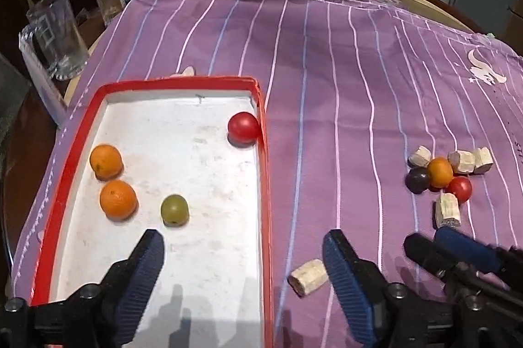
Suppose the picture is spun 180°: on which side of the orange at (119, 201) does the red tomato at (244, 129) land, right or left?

left

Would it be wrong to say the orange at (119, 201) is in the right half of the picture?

yes

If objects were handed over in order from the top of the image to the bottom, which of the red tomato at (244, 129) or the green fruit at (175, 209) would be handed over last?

the green fruit

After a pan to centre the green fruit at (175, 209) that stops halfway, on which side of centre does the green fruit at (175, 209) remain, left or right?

left

